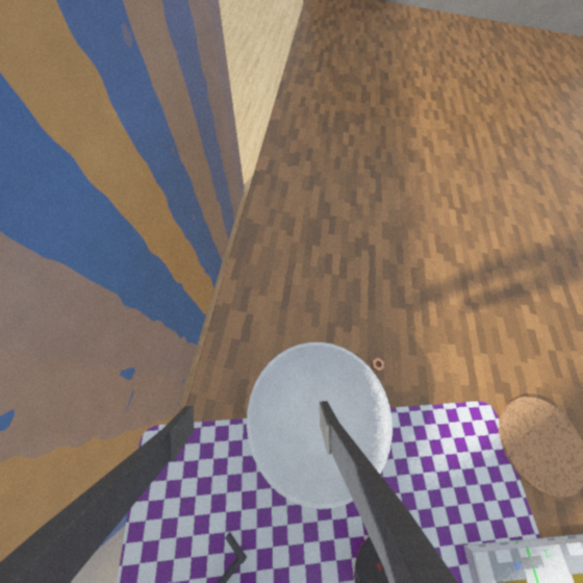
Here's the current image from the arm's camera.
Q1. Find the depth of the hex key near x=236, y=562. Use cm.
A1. approximately 21.1 cm

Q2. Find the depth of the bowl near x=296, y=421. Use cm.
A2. approximately 25.9 cm

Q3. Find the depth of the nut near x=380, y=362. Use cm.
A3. approximately 29.1 cm

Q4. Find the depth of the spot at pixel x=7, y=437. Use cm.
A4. approximately 36.1 cm

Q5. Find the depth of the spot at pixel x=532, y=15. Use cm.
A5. approximately 71.9 cm

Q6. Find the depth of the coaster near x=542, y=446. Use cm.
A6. approximately 26.8 cm

